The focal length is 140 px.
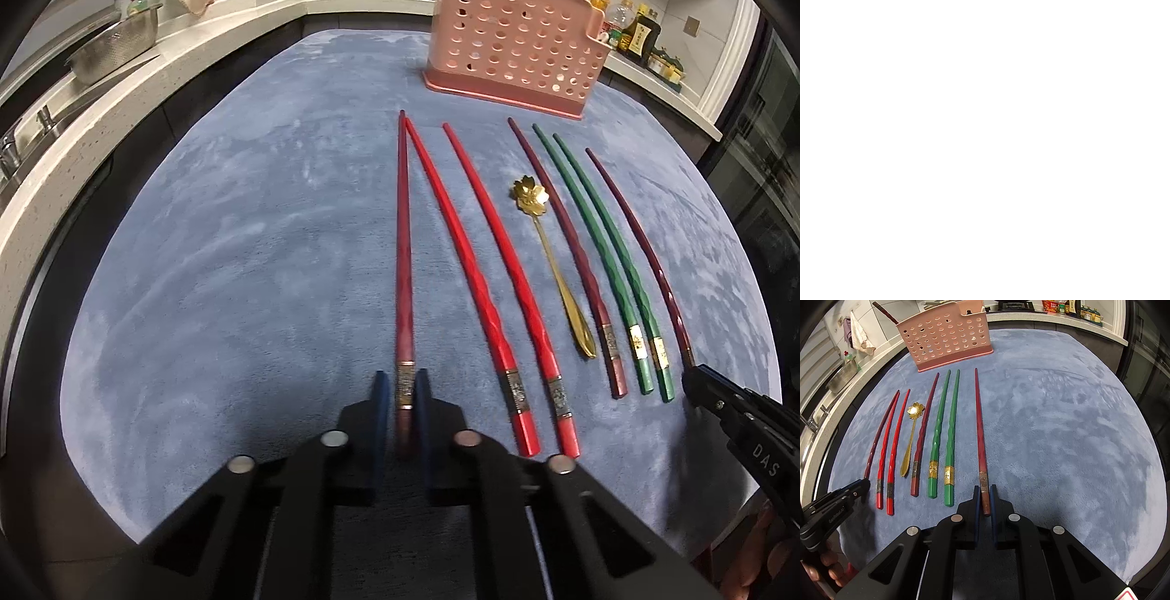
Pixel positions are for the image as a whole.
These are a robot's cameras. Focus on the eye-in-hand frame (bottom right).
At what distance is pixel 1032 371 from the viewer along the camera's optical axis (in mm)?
205

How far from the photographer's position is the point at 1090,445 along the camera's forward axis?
128 millimetres

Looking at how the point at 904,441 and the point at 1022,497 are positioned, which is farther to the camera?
the point at 904,441

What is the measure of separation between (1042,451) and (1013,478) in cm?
4.1

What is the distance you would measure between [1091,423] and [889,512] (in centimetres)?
26.4

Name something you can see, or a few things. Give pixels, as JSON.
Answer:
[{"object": "dark red chopstick", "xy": [884, 313]}]

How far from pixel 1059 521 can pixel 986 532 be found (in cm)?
6.4

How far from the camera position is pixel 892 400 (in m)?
0.240

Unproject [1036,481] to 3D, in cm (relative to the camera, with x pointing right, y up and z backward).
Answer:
(4.6, -2.4, -12.3)

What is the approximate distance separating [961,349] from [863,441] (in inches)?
11.03

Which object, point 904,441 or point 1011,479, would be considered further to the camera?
point 904,441

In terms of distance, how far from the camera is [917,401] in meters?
0.217

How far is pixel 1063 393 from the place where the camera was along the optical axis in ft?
0.557

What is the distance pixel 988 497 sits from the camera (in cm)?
12.3

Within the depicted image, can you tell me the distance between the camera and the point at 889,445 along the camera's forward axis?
0.182 metres

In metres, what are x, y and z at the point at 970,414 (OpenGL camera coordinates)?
(-0.020, 0.052, -0.177)

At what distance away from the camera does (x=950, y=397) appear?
20.3cm

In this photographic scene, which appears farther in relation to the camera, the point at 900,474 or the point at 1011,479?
the point at 900,474
